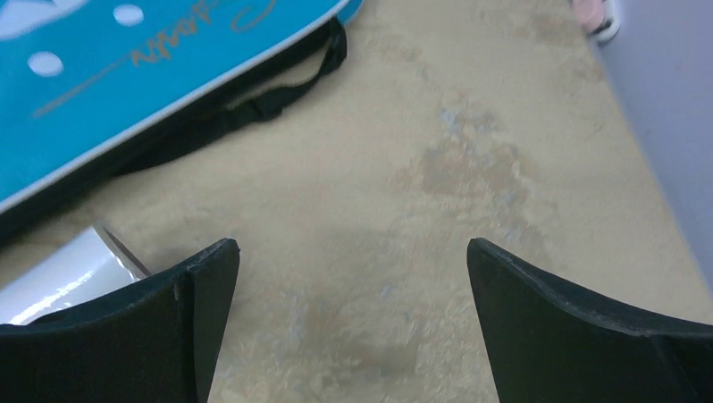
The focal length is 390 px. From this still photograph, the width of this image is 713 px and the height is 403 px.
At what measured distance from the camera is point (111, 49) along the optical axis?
238 millimetres

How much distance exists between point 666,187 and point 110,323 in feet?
1.294

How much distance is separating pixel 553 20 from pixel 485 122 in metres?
0.155

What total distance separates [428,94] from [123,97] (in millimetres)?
204

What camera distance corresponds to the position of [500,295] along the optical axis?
116 mm

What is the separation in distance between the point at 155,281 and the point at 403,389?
0.148 meters

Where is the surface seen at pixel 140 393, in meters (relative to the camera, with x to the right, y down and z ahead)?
(-0.046, 0.041, 0.082)

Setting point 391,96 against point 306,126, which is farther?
point 391,96

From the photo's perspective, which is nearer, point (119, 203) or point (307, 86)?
point (119, 203)

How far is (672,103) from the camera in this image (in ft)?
1.054

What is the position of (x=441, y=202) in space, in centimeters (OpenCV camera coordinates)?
(5.6, 0.1, 25.5)

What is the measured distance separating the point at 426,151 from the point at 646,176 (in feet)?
0.559

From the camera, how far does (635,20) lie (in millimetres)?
358

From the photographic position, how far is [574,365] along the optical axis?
0.077m

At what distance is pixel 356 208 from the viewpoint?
24.5cm

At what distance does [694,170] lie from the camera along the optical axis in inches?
11.82

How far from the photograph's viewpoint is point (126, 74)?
0.757 feet

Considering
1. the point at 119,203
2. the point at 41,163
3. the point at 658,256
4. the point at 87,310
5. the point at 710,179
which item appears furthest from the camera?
the point at 710,179

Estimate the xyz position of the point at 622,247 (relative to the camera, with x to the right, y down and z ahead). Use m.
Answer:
(0.178, 0.031, 0.257)

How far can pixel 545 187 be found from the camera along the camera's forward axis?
0.272 metres

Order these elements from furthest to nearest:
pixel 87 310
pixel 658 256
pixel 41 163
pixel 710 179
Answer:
pixel 710 179 → pixel 658 256 → pixel 41 163 → pixel 87 310

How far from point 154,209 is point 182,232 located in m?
0.023
